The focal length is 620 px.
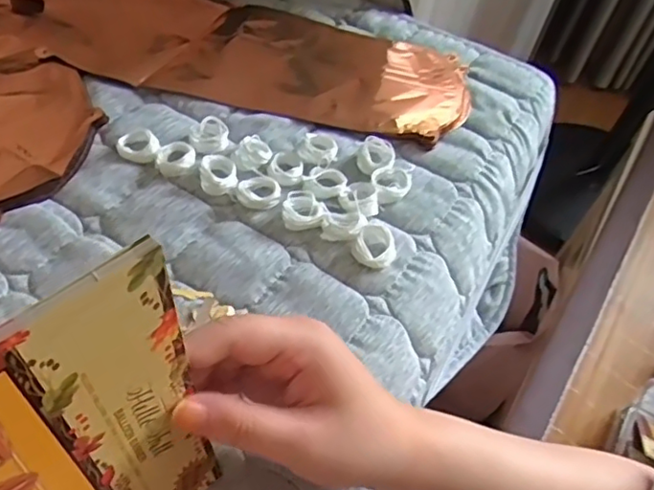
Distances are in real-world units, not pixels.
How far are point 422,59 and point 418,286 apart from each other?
23.5 centimetres

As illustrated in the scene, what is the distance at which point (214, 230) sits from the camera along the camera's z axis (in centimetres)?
43.3

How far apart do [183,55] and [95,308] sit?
41.3 cm

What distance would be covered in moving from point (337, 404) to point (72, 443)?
11.2 centimetres

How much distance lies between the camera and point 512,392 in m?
1.027

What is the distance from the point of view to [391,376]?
0.398 meters

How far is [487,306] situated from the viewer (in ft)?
2.339

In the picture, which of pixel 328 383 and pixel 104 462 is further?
pixel 328 383

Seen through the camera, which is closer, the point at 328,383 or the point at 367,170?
the point at 328,383

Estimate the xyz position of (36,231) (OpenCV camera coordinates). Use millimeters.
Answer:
(-199, -9, 412)

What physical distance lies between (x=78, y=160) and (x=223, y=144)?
0.352 ft

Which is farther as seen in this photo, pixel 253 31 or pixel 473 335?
pixel 473 335

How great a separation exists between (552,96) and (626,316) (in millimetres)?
443

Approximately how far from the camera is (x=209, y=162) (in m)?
0.450

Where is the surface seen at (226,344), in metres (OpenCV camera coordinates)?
(-0.043, 0.042, 0.259)

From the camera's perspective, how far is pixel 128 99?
0.502 meters

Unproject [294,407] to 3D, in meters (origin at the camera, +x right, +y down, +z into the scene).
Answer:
(-0.015, 0.073, 0.274)

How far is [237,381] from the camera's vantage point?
12.21 inches

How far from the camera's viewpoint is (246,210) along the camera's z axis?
44.6 cm

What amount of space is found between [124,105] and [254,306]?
21.4 centimetres

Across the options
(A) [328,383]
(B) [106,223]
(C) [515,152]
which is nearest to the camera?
(A) [328,383]

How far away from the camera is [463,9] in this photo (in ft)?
2.795

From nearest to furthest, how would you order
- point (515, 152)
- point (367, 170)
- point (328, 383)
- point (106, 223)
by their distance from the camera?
point (328, 383), point (106, 223), point (367, 170), point (515, 152)
